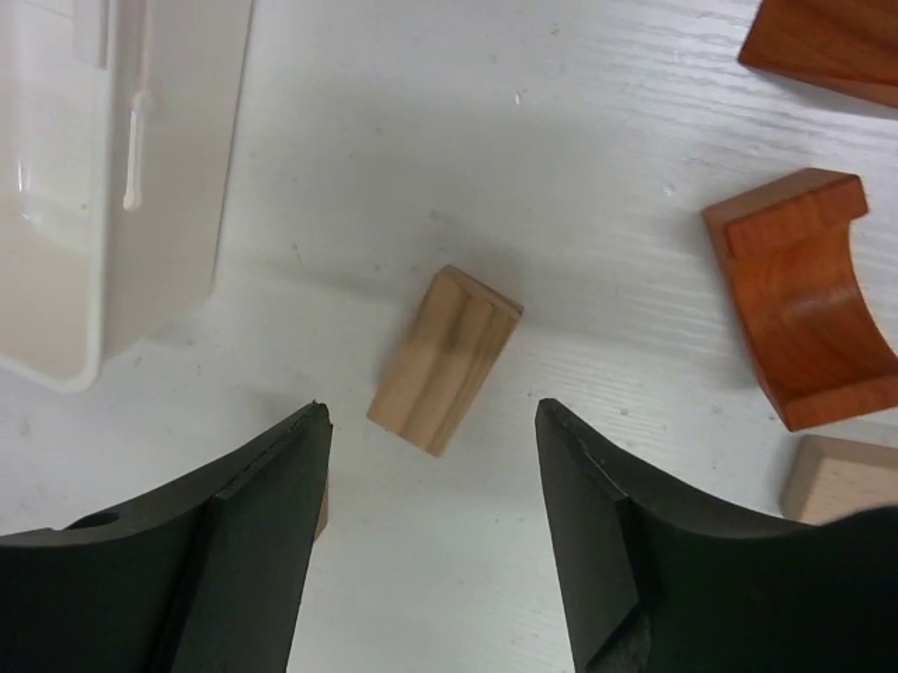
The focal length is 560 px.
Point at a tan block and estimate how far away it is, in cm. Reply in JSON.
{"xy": [445, 359], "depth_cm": 17.8}
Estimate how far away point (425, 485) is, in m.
0.215
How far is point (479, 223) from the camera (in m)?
0.174
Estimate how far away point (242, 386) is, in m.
0.220
